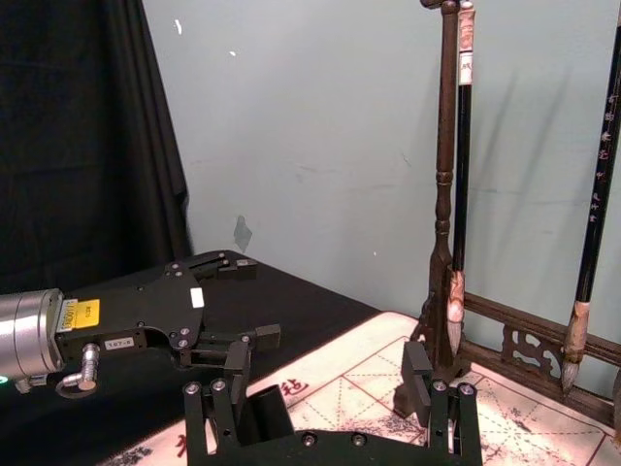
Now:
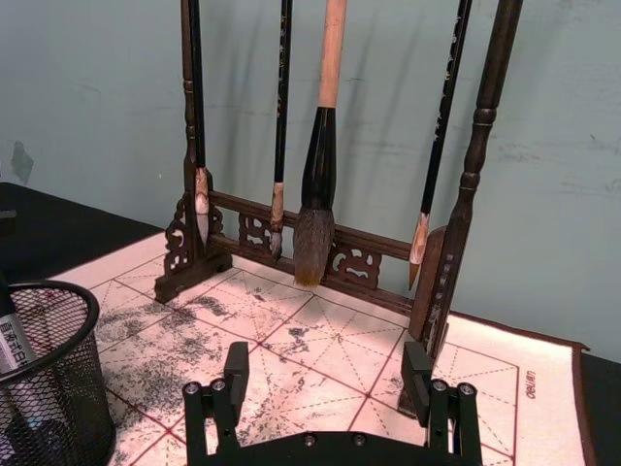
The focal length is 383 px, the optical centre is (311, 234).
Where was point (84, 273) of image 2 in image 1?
[311, 365]
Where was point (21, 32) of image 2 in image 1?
[255, 124]
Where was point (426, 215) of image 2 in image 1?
out of view
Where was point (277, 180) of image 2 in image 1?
[581, 298]
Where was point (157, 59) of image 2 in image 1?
[381, 138]
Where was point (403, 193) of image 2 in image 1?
out of view
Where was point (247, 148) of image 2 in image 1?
[485, 229]
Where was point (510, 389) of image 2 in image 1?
out of view
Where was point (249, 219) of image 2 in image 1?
[520, 334]
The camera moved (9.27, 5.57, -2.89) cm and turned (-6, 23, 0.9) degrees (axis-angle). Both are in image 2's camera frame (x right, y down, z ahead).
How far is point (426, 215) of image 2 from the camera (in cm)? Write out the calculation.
Same point in image 1: out of view, so can't triangulate
Depth by eye ≈ 26.4 cm
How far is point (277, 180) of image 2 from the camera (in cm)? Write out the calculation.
Same point in image 1: (581, 298)
Lens distortion: small
With the camera's turn undone = (581, 298) rotated by (6, -23, -0.9) degrees = (393, 247)
Disparity in x = 393 - 277 = 116 px
Pixels from centre = 393 - 311 = 82 px
Depth = (focal length * move right - pixels from centre * move ahead) / disparity = (383 * 9.27 - 82 * (-2.89)) / 116 = (3550.41 - (-236.98)) / 116 = 3787.39 / 116 = 32.6 cm
